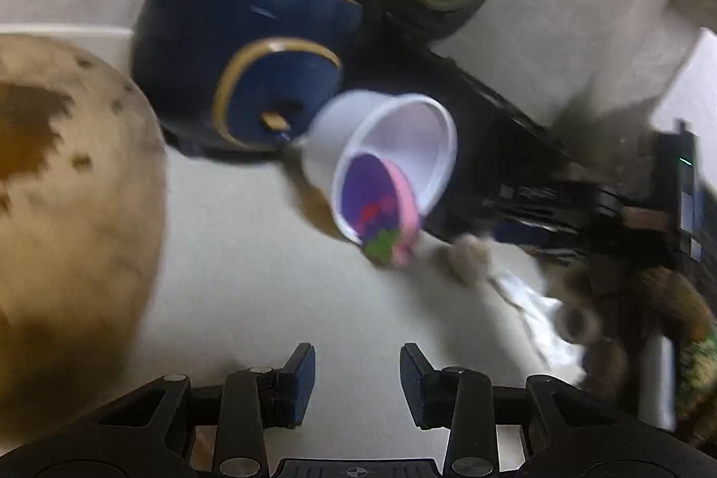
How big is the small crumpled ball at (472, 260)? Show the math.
Real size ≈ 4.6 cm
Opposite edges: (454, 241), (483, 272)
Size in the image = sqrt((483 - 454)^2 + (272 - 241)^2) = 42 px
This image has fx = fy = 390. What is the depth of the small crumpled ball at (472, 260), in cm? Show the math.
Distance from the camera = focal length * real size / size in the image = 390 * 4.6 / 42 = 42.7 cm
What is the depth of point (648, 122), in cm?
35.9
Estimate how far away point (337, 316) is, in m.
0.285
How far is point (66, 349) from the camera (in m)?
0.120
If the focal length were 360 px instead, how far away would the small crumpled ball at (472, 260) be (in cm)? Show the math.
Distance from the camera = focal length * real size / size in the image = 360 * 4.6 / 42 = 39.4 cm
